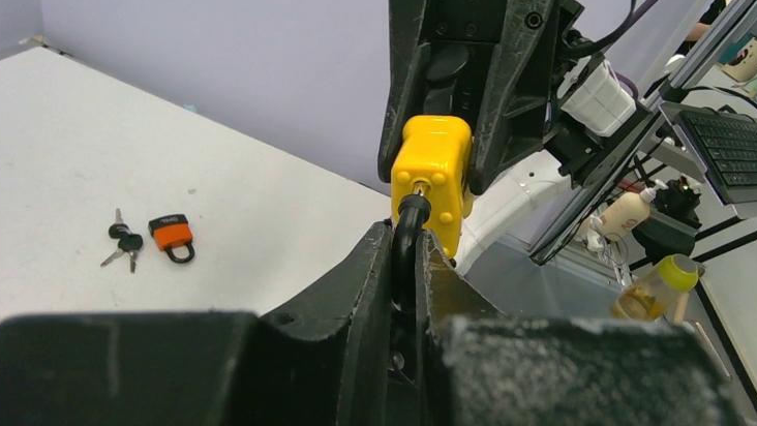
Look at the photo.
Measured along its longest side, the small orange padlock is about 6.5 cm.
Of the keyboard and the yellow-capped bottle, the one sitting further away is the yellow-capped bottle.
